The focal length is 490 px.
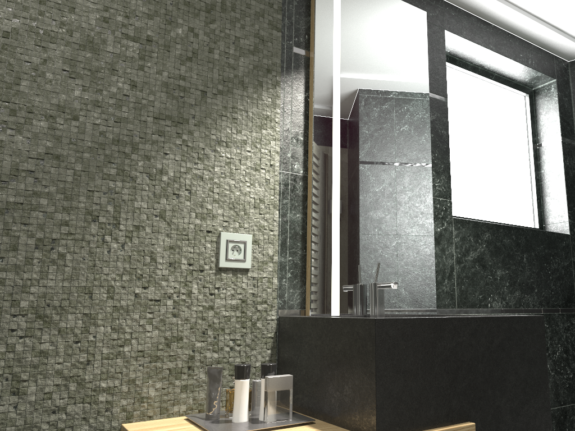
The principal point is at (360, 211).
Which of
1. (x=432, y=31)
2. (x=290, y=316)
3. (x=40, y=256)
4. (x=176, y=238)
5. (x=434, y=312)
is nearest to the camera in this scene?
(x=40, y=256)

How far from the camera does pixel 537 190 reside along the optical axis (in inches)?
131

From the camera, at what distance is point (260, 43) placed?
2035mm

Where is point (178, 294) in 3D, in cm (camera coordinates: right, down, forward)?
(-63, 28, 169)

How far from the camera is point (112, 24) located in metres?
1.70

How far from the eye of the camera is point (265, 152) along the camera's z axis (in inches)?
77.4

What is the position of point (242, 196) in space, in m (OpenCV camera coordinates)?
(-0.45, -0.06, 1.88)

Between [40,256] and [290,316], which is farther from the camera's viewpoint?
[290,316]

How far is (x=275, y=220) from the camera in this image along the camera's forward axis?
194cm

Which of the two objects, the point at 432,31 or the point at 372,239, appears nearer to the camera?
the point at 372,239

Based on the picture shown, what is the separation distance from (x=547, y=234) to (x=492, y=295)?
66cm

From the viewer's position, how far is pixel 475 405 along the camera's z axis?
157 centimetres

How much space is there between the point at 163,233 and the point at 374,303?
0.86m

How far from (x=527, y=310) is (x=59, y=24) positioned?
8.32 feet

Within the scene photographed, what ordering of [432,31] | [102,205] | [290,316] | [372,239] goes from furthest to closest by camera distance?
[432,31]
[372,239]
[290,316]
[102,205]

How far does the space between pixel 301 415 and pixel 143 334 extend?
0.58 meters

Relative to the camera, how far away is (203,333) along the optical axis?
172cm

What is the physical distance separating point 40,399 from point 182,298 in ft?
1.58

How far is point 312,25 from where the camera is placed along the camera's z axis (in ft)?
7.16

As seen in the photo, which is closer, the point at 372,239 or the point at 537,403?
the point at 537,403

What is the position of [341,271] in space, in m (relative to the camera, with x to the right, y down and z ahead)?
(-0.08, 0.25, 2.03)

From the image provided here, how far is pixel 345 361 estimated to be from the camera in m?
1.49

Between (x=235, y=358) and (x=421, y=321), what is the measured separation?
2.36 ft
